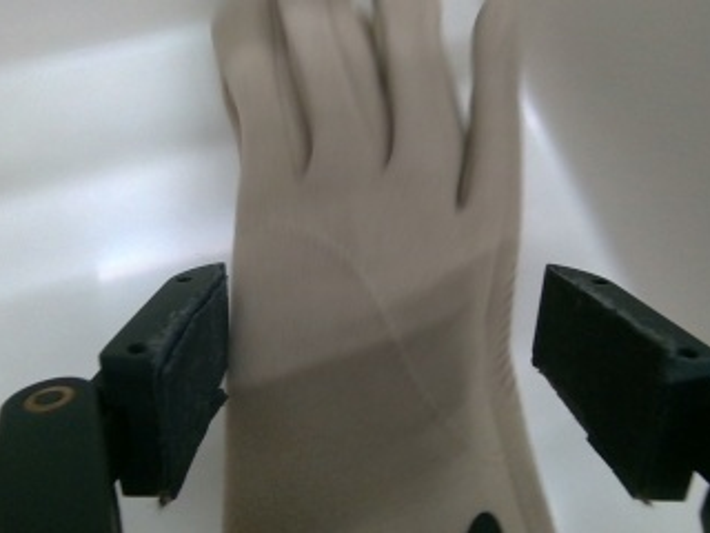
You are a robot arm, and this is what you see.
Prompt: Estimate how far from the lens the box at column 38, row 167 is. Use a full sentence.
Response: The box at column 38, row 167 sits 6.6 inches from the camera.

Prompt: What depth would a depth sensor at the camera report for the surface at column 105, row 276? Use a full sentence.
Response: Seen from the camera, the surface at column 105, row 276 lies at a depth of 6.3 inches.

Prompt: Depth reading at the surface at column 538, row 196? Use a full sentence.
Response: The surface at column 538, row 196 has a depth from the camera of 7.4 inches.

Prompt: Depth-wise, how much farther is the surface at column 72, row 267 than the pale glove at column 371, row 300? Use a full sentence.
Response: Taking the pale glove at column 371, row 300 as the reference, the surface at column 72, row 267 is farther away by 1.0 inches.

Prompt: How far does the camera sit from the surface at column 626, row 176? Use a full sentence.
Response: The surface at column 626, row 176 is at a depth of 7.4 inches.

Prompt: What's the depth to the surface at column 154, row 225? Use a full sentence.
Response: The surface at column 154, row 225 has a depth from the camera of 6.6 inches.

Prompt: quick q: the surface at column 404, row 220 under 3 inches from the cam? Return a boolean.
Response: False

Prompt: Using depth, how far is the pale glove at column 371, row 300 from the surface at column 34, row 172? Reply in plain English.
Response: Straight-line distance, the pale glove at column 371, row 300 to the surface at column 34, row 172: 5.1 inches.

